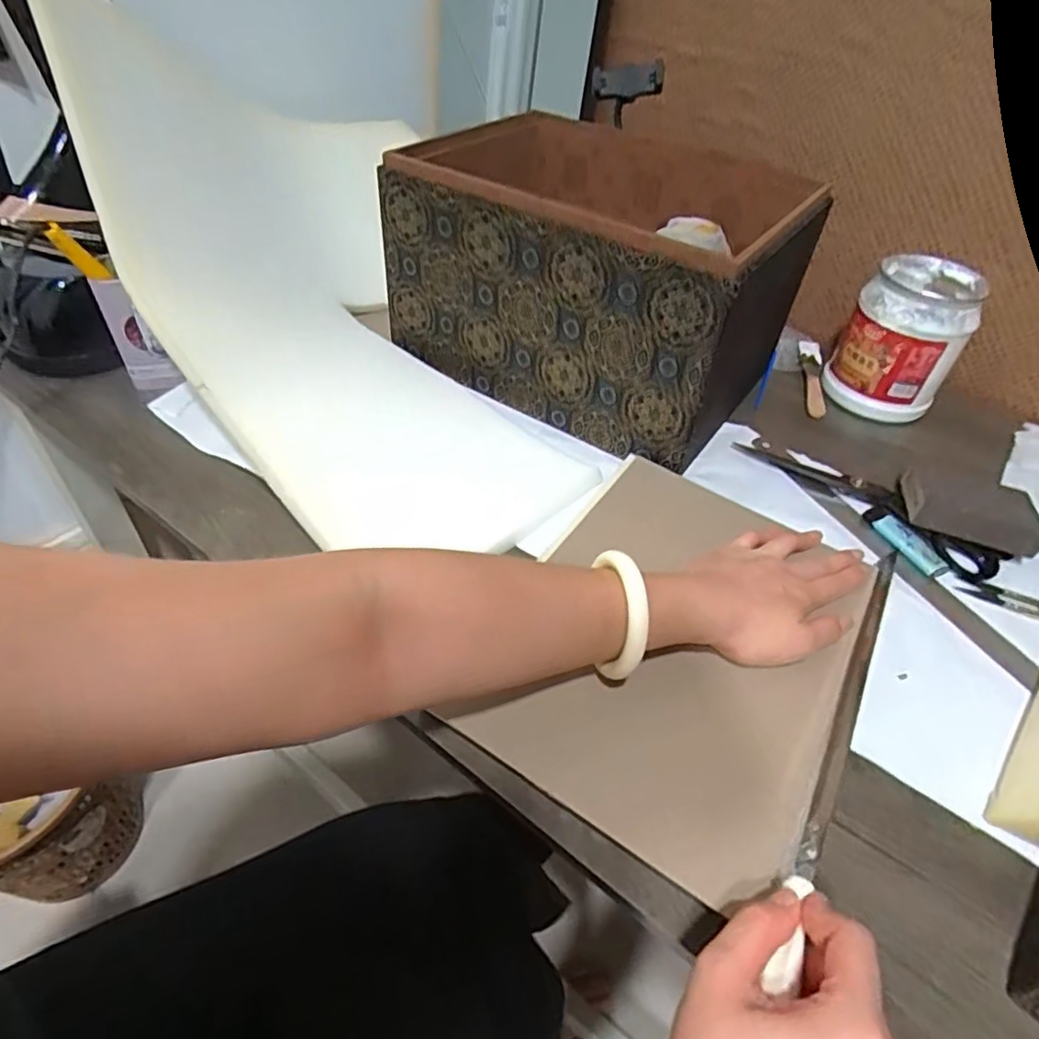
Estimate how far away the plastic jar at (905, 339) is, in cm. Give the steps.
Edge pixels: (943, 258), (866, 419)
True span parallel to the image plane ≈ 19.8 cm
Span in pixels = √((943 − 866)² + (419 − 258)²) = 178 px
Focal length ≈ 630 px
Distance = focal length × true span / span in pixels = 630 × 19.8 / 178 = 70.1 cm
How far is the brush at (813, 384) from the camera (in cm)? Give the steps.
Edge pixels: (807, 339), (817, 419)
True span parallel to the image plane ≈ 9.6 cm
Span in pixels = √((817 − 807)² + (419 − 339)²) = 81 px
Distance = focal length × true span / span in pixels = 630 × 9.6 / 81 = 74.7 cm
